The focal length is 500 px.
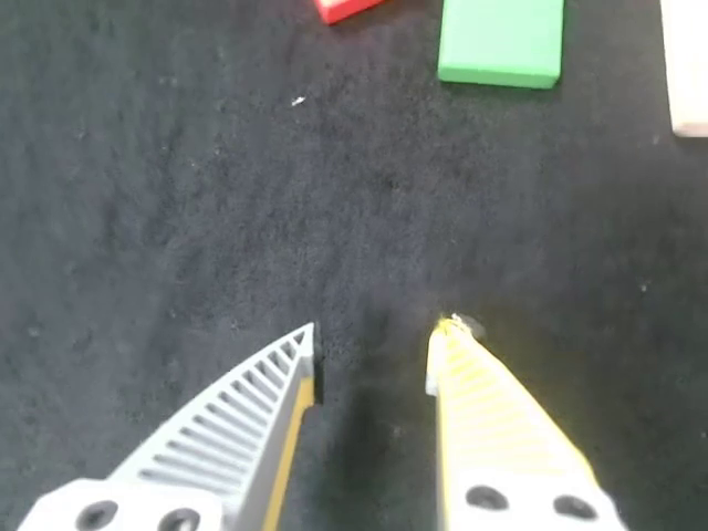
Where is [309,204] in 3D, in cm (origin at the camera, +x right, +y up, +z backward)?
(-1.0, 1.7, -15.2)

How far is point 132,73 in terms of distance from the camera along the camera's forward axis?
163 mm

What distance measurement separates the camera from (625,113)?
0.498 feet

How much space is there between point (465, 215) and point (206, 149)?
0.268ft

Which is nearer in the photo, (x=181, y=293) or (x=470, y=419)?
(x=470, y=419)

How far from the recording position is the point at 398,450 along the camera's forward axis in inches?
5.46

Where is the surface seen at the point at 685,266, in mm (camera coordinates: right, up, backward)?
(98, -2, -144)

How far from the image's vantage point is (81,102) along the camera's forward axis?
0.530 feet

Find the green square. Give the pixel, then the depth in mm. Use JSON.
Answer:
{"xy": [500, 42], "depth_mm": 152}

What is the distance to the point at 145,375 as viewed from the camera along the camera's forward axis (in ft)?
0.48

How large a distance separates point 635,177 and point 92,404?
17.1 centimetres

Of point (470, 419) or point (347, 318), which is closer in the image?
point (470, 419)

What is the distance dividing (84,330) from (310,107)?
0.10 metres

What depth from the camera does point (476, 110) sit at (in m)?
0.15

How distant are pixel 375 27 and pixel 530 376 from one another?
11.7 centimetres

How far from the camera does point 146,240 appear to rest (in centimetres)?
15.3

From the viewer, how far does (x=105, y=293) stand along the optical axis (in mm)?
150
